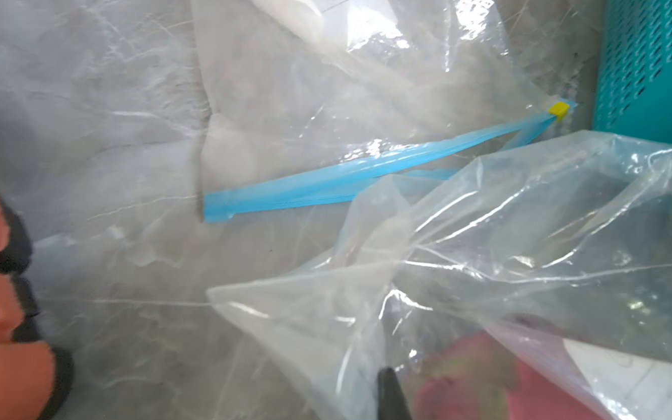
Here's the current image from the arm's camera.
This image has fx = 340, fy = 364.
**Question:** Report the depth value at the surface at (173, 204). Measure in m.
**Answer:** About 0.189 m

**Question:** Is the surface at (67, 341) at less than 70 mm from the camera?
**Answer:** No

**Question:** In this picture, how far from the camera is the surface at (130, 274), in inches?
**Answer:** About 6.9 in

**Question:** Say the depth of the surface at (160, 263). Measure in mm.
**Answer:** About 178 mm

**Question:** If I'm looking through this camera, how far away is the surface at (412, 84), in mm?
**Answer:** About 238 mm

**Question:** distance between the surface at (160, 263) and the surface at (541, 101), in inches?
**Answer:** About 11.3 in

